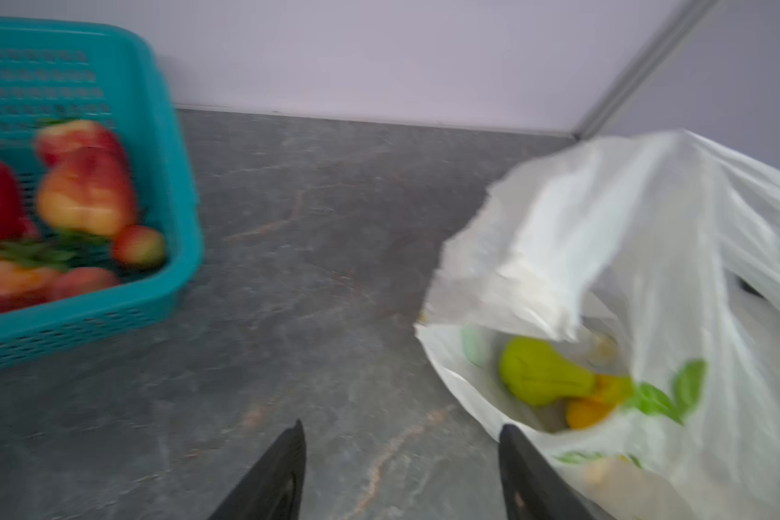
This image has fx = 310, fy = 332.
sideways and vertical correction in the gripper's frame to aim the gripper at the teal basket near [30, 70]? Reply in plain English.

Move 30.3 cm left and 11.1 cm up.

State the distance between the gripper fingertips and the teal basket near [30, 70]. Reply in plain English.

roughly 40.5 cm

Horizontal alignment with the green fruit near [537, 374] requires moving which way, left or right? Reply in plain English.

right

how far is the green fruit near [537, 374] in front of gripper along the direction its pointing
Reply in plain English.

16.3 cm or so.

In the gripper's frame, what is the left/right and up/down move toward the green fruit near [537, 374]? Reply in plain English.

Move the gripper 14.1 cm right and 13.1 cm down.

